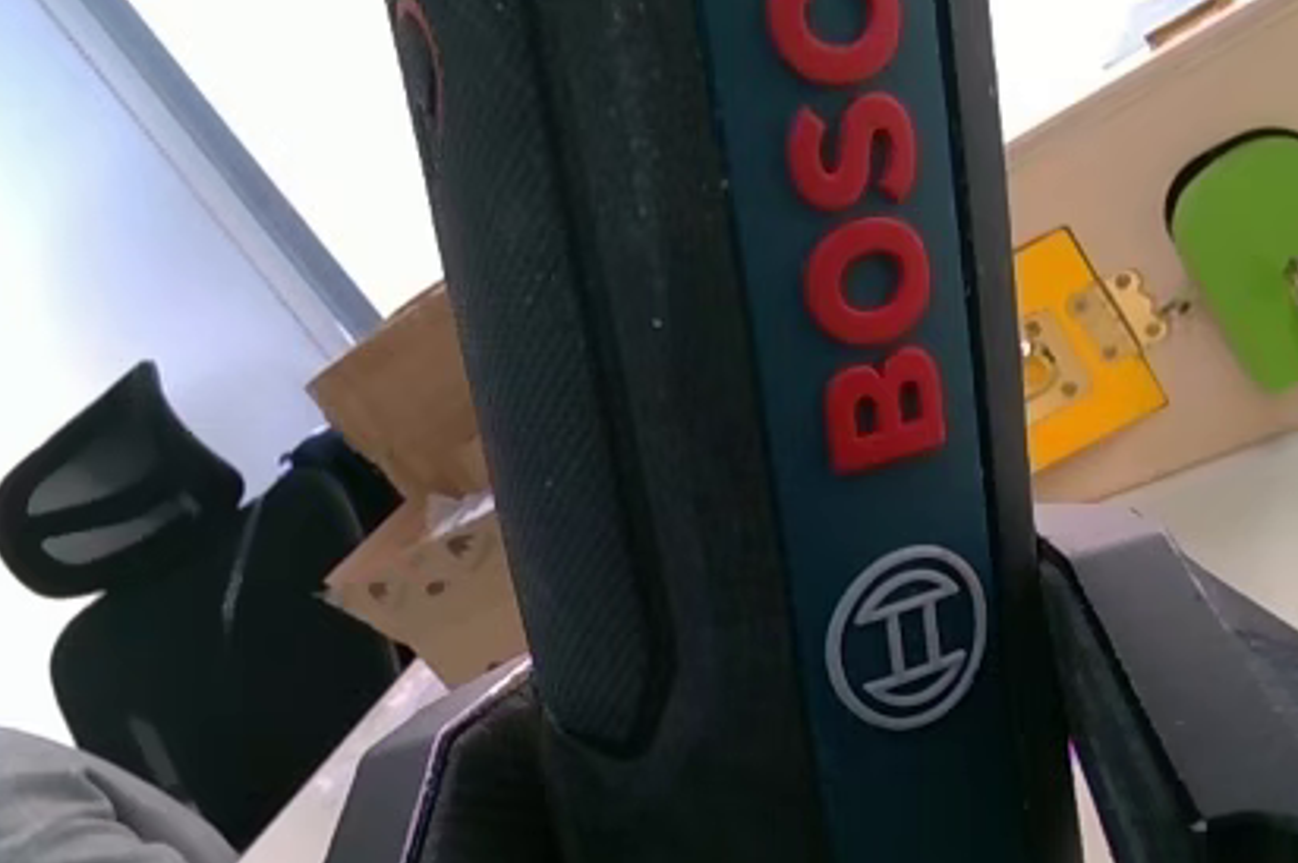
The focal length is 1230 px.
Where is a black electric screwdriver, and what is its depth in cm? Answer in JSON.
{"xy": [700, 77], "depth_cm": 5.9}
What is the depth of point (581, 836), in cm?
7.6
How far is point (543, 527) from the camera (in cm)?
6.9
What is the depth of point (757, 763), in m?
0.07
